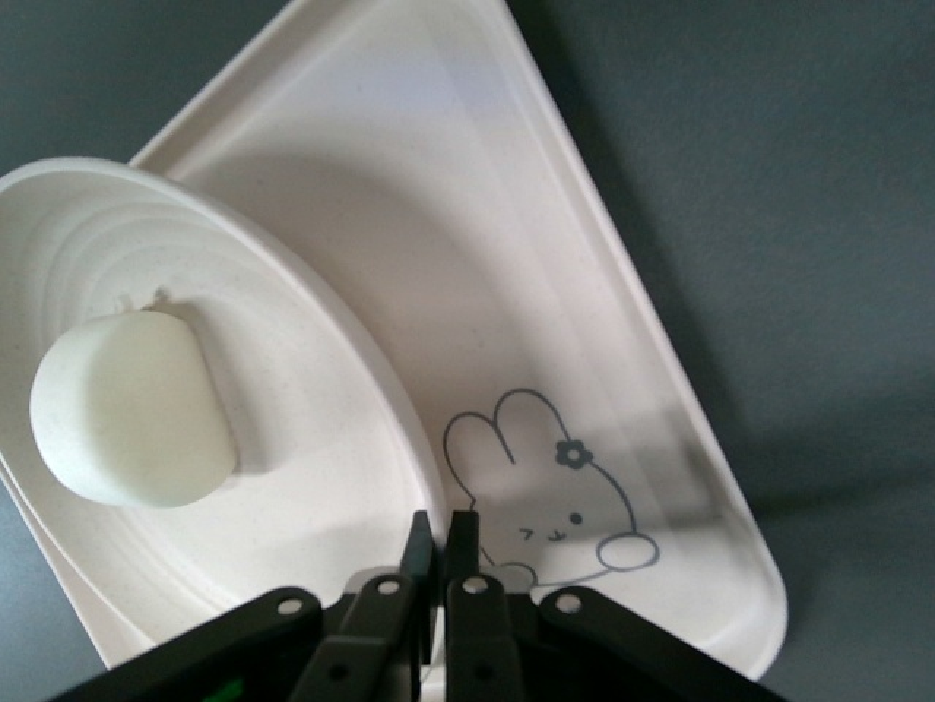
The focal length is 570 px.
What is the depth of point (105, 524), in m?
0.200
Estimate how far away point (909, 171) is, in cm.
11.8
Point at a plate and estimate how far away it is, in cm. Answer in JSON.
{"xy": [329, 490], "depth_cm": 17.1}
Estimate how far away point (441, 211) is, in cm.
15.6
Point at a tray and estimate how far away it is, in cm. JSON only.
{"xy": [482, 220], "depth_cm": 15.2}
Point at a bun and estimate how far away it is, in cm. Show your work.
Pixel: (132, 410)
Edge pixels: (91, 322), (160, 508)
Size in the image = sqrt((160 - 91)^2 + (508 - 322)^2) = 198 px
Physical size: about 5.5 cm
Depth = focal length * physical size / size in the image = 570 * 5.5 / 198 = 15.8 cm
